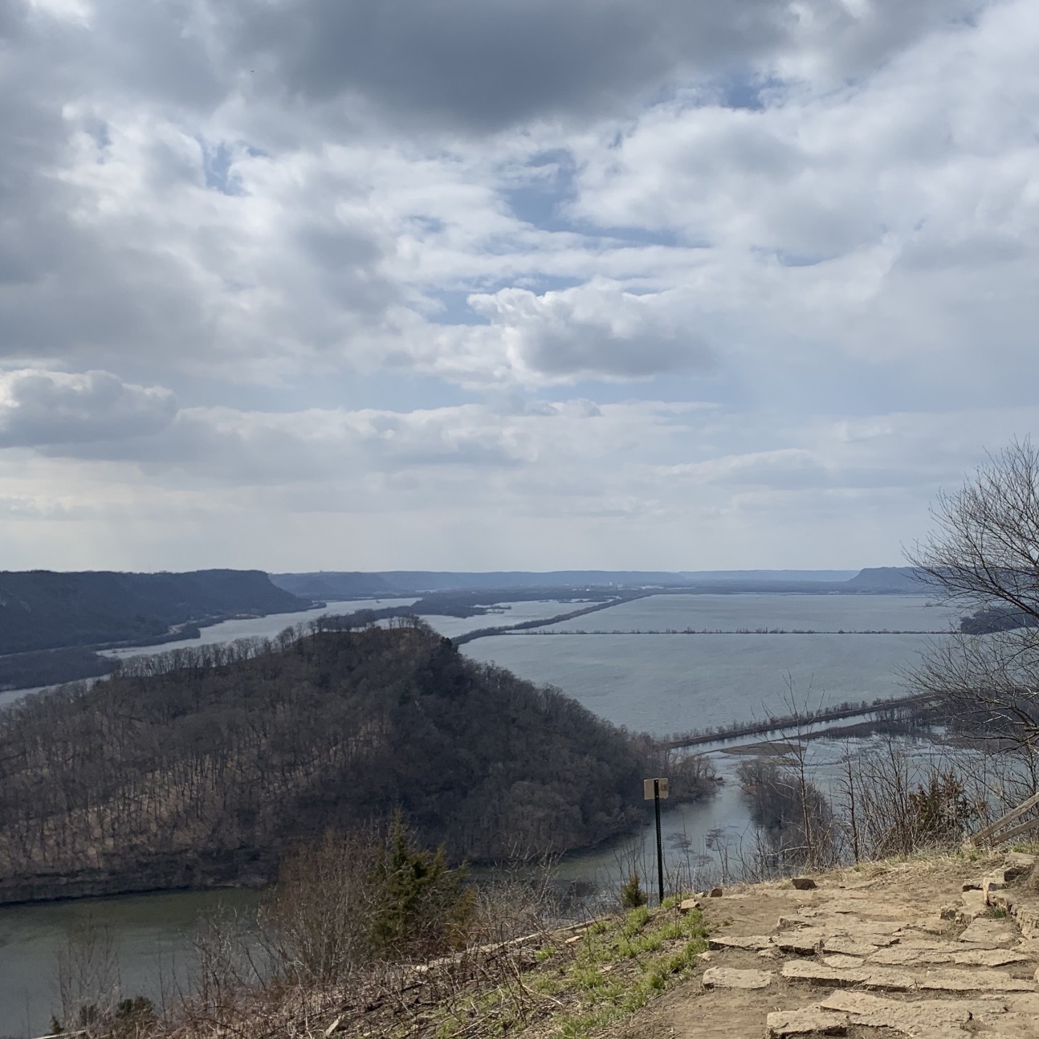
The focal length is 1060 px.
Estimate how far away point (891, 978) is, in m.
5.977
